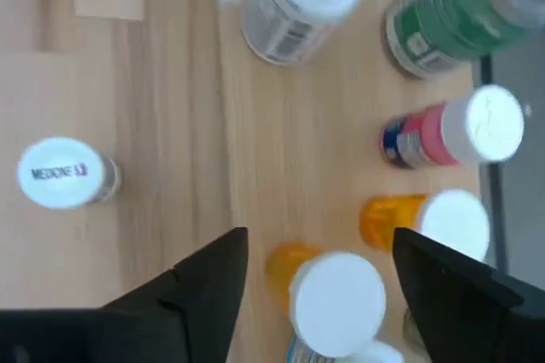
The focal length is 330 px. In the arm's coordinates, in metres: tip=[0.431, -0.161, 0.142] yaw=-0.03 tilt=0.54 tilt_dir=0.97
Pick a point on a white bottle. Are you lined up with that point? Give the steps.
White bottle: at (288, 26)
Where the gripper would land: (262, 227)
Gap right in the picture ~ 0.000 m
Gap up in the picture ~ 0.101 m
Picture right, in the arm's axes = (cos(yaw), sin(yaw)) = (cos(-0.03), sin(-0.03)) = (1.000, -0.030)
Picture up, in the arm's axes = (-sin(yaw), cos(yaw)) = (0.030, 1.000)
Move = gap right * picture right + gap up * picture up = 0.000 * (1.000, -0.030) + 0.101 * (0.030, 1.000) = (0.003, 0.101) m
New position = tip + move = (0.431, -0.161) + (0.003, 0.101) = (0.434, -0.060) m
Distance to move = sqrt(0.003**2 + 0.101**2) = 0.101 m
Lined up (within 0.02 m)? 0.101 >= 0.02, so no
